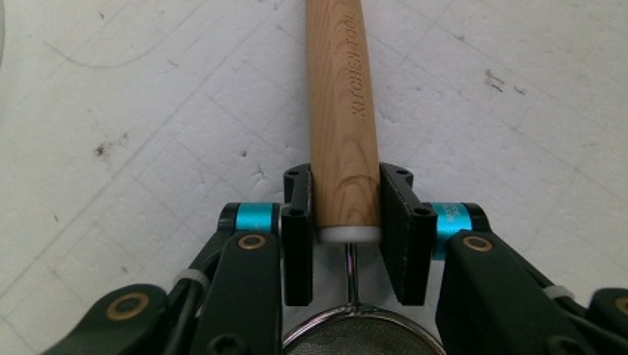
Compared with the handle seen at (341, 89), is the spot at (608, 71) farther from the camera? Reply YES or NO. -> YES.
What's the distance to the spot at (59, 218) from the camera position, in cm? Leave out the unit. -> 11
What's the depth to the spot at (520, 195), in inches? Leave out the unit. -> 4
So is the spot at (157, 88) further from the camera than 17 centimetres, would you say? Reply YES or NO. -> NO.
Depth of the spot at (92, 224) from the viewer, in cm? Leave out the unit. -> 11
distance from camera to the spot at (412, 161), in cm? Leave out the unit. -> 11
